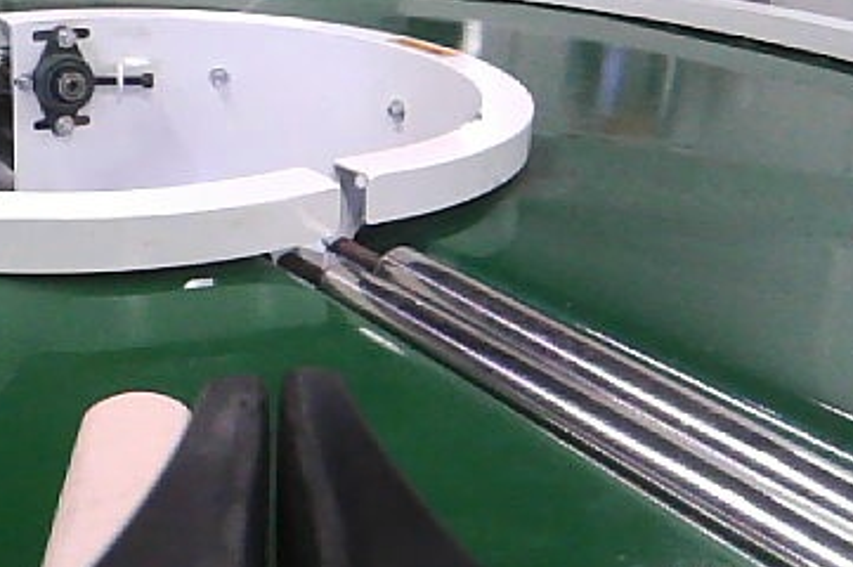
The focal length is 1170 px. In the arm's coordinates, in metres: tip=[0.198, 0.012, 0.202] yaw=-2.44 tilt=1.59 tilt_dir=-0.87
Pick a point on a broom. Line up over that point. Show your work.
Broom: pixel (109, 502)
Where the gripper would land: (270, 456)
Offset right in the image ≈ -0.037 m
Offset up in the image ≈ 0.183 m (measured parallel to the ground, though from here the point appears below the landing spot)
Image right, in the arm's axes = (cos(yaw), sin(yaw)) = (cos(-2.44), sin(-2.44)) = (-0.764, -0.645)
Image up, in the arm's axes = (-sin(yaw), cos(yaw)) = (0.645, -0.764)
Move = offset right × image right + offset up × image up = -0.037 × (-0.764, -0.645) + 0.183 × (0.645, -0.764) = (0.146, -0.116) m
Goal = tip + move = (0.198, 0.012) + (0.146, -0.116) = (0.344, -0.104) m
Distance to move = √(0.146² + (-0.116)²) = 0.186 m
Lined up to begin with (within 0.02 m)? 0.186 ≥ 0.02, so no
